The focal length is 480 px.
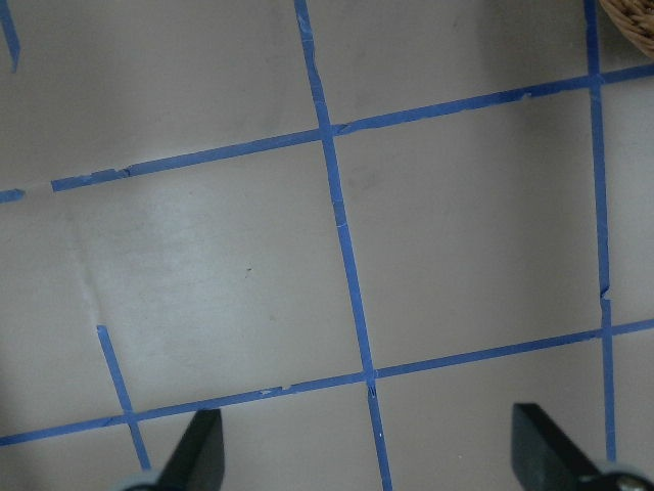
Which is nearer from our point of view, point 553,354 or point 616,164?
point 616,164

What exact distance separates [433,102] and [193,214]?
0.767ft

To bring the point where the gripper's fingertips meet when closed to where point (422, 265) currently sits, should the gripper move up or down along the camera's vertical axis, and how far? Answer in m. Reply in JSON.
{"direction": "up", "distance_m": 0.039}

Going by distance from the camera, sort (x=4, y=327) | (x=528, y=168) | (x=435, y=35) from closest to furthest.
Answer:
(x=435, y=35) < (x=528, y=168) < (x=4, y=327)

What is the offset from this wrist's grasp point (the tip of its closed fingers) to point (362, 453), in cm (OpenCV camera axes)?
(2.3, 15.9, 33.5)

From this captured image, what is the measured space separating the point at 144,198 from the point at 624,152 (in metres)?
0.432

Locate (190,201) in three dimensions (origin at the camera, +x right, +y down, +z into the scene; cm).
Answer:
(-12.5, -4.0, 42.7)

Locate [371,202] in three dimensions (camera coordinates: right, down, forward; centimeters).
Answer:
(3.8, -3.9, 43.0)

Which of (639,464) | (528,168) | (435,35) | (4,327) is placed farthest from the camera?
(639,464)

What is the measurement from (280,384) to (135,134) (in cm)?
27.0

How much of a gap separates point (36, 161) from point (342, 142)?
0.270 meters

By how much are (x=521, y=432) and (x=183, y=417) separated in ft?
1.369

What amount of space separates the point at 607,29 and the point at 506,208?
0.554 feet

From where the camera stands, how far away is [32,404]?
0.475 meters

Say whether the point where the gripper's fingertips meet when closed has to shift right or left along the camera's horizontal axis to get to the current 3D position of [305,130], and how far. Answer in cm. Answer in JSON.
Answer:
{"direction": "left", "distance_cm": 3.3}

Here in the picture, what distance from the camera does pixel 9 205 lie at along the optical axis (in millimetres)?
426

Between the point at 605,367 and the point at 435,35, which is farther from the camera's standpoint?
the point at 605,367

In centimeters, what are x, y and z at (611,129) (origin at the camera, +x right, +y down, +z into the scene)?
(24.9, -10.3, 41.8)

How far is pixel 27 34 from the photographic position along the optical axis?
39.2 cm

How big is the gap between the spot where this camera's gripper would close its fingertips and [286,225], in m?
0.289

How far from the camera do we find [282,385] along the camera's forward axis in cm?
47.4

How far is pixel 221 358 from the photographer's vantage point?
1.528ft

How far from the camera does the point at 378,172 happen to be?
0.424 m

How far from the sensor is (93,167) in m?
0.419

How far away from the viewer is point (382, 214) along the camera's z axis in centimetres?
43.3

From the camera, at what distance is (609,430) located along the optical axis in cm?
49.3

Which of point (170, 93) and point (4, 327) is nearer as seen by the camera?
point (170, 93)
